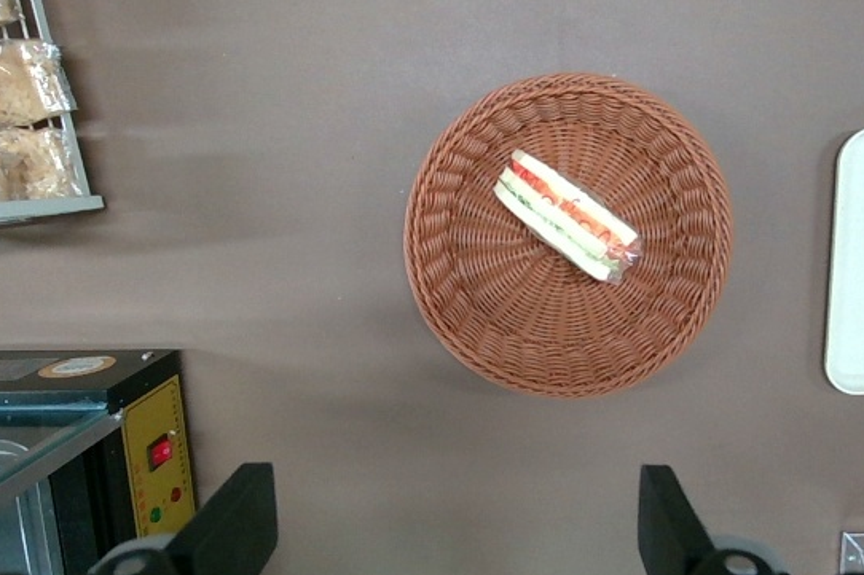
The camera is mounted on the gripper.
Is it false that the round reddish-brown basket at [474, 316] is smaller than the sandwich in real life?
yes
Suppose a drawer is sized exactly for the sandwich. Could the round reddish-brown basket at [474, 316] go in it?
no
